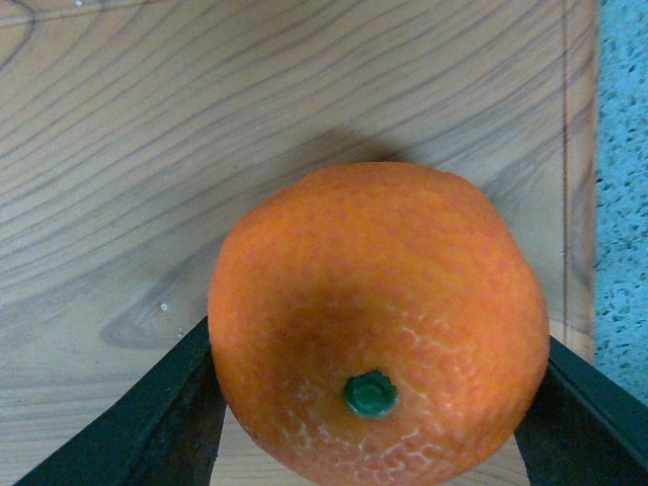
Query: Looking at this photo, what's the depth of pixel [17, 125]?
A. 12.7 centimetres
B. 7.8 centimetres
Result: A.
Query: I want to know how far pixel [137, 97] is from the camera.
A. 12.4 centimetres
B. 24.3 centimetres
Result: A.
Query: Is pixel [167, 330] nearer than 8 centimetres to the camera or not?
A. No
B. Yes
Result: A.
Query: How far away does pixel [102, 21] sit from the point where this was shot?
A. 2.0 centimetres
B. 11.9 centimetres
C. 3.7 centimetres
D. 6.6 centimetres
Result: B.
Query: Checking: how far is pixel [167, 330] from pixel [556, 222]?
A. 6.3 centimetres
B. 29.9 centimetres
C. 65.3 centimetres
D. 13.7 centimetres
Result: D.
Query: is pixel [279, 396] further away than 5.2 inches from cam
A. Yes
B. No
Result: B.
